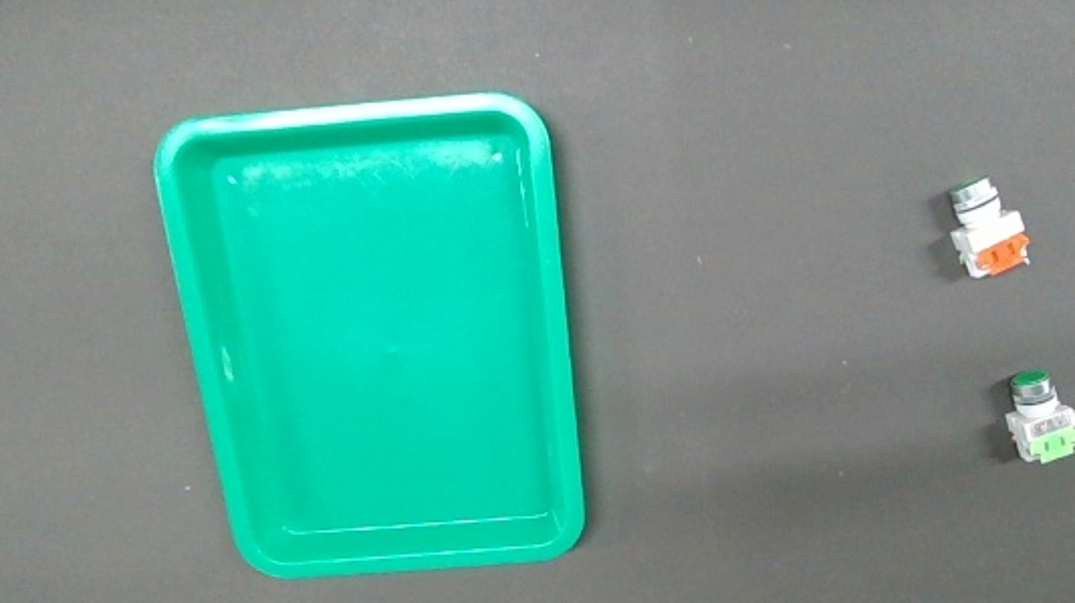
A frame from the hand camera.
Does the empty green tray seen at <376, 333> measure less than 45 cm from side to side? Yes
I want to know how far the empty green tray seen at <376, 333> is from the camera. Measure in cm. 57.2 cm
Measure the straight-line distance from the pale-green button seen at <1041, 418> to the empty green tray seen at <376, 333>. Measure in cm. 48.6 cm
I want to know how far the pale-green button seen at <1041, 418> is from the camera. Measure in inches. 22.0 in
